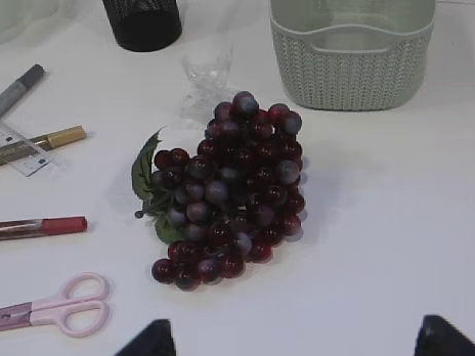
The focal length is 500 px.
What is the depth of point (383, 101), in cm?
49.5
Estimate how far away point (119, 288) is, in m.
0.39
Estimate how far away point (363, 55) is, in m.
0.44
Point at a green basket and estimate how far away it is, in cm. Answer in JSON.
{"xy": [351, 55], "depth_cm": 44.5}
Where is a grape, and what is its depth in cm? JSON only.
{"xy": [163, 271], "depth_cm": 38.2}
